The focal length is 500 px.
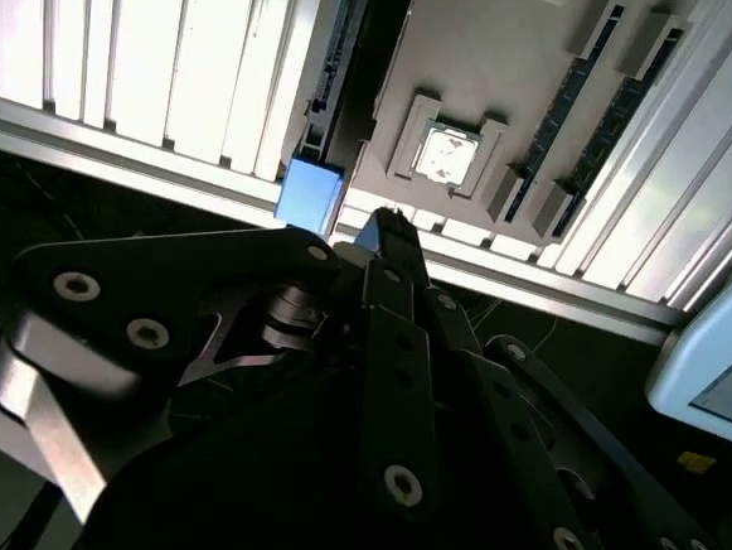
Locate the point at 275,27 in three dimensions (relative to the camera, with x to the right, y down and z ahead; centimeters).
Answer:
(-5.5, -15.1, 30.1)

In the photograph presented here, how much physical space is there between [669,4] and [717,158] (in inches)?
4.56

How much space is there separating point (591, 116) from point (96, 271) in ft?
1.066

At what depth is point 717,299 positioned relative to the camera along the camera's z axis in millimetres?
373

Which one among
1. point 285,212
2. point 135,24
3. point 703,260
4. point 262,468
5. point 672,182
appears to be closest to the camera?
point 262,468

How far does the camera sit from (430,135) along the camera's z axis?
1.042 ft

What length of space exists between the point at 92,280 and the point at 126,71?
292 mm

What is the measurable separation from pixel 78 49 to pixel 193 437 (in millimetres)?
329

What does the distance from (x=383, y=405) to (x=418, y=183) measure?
280 millimetres

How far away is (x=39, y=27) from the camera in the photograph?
298 mm

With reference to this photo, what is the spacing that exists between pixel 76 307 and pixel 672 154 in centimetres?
38.3

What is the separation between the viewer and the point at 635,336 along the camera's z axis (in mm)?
425

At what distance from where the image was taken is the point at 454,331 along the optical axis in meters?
0.116

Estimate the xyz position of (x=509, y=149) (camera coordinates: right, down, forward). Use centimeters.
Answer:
(9.5, -8.3, 33.4)

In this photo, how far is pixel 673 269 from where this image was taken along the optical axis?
39.2 centimetres

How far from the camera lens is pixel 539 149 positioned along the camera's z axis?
0.318 m

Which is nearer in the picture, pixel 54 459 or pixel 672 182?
pixel 54 459

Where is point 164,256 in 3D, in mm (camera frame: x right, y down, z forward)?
(-36, -3, 88)

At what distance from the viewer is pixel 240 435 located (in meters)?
0.070

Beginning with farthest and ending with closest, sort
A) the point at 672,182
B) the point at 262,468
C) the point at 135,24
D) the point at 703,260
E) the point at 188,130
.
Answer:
the point at 703,260 > the point at 672,182 > the point at 188,130 > the point at 135,24 > the point at 262,468

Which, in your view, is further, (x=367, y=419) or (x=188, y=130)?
(x=188, y=130)

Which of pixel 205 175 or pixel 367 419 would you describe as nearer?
pixel 367 419

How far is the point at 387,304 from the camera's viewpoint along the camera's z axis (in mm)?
110
